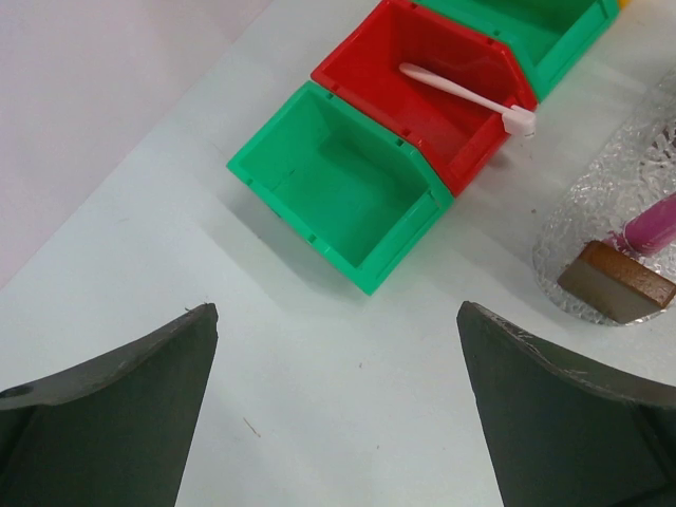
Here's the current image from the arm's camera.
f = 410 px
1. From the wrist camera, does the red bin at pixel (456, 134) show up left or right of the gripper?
right
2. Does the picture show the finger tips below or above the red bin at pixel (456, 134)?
below
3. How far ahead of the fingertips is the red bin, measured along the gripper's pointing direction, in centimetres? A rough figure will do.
29
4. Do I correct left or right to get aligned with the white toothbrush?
right
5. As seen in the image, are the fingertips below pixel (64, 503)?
no
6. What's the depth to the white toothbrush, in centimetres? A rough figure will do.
35
